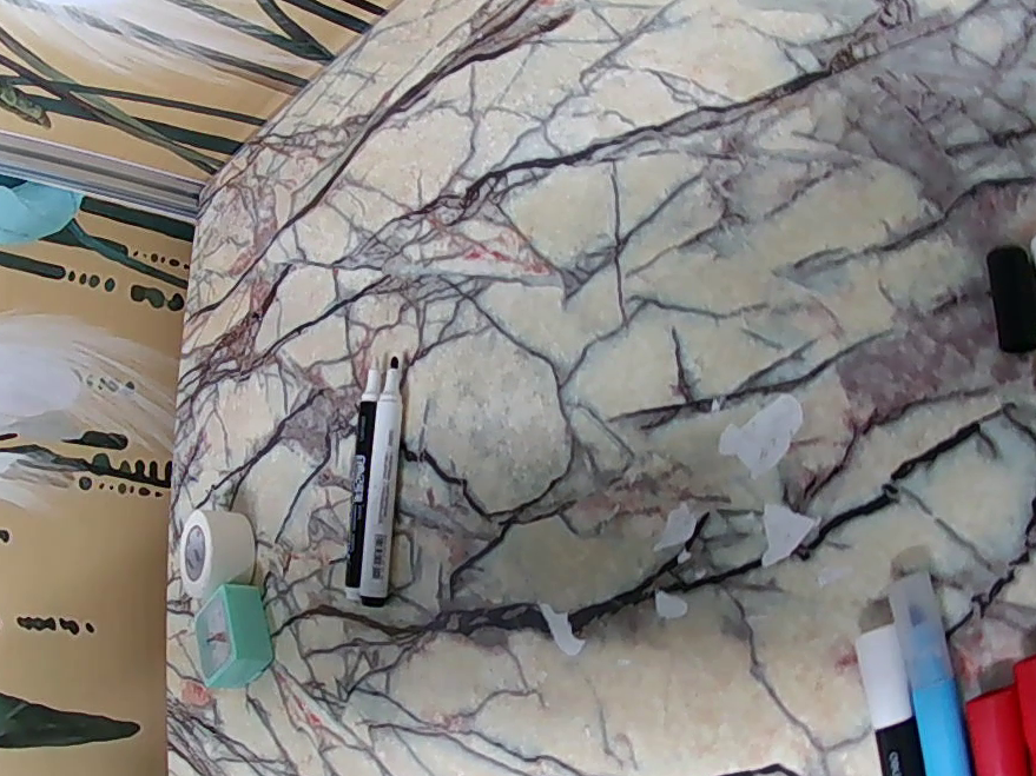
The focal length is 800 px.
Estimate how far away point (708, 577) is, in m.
0.278
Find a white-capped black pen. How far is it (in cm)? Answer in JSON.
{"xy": [901, 771], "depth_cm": 19.3}
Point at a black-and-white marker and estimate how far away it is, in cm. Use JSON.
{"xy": [378, 485], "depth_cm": 43.0}
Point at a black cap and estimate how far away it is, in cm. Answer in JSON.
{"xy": [1014, 298], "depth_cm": 18.6}
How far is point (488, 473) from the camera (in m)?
0.382
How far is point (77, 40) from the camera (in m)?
0.573
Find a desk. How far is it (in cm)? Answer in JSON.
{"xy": [584, 184], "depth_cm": 35.5}
